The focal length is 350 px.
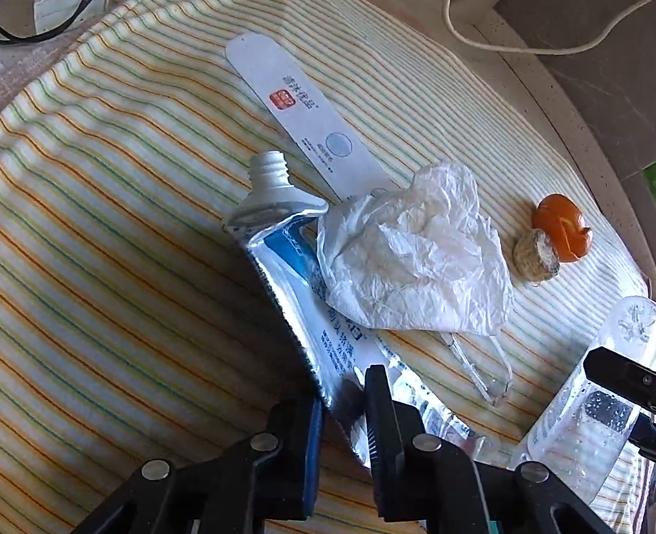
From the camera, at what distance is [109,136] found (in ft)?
0.419

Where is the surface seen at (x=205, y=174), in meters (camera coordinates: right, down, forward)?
(-0.052, -0.040, 0.141)

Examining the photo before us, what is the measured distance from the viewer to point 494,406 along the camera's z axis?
6.58 inches

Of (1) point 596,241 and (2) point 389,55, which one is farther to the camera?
(1) point 596,241

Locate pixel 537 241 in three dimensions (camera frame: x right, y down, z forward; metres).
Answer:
(0.138, -0.018, 0.205)

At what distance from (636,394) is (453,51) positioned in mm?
398

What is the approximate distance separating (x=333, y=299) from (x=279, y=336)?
0.029 m

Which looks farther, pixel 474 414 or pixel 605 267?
pixel 605 267

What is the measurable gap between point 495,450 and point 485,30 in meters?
0.567

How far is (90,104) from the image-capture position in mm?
128

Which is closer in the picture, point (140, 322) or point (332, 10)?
point (140, 322)

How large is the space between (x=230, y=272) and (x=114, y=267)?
0.046 m

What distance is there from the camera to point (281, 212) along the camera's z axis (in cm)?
9.7

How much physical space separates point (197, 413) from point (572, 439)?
0.564 ft

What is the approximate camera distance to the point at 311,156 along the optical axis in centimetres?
16.6

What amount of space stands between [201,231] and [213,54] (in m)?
0.112

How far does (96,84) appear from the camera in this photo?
0.439ft

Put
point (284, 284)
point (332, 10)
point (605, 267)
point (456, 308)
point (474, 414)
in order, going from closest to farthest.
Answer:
point (284, 284) < point (456, 308) < point (474, 414) < point (332, 10) < point (605, 267)

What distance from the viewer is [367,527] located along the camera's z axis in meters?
0.115

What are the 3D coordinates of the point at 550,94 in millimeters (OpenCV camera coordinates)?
(314, -253, 391)

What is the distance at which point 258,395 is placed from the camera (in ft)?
0.402

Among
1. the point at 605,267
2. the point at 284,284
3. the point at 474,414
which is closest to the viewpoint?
the point at 284,284

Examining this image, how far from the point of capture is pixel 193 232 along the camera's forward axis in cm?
13.2
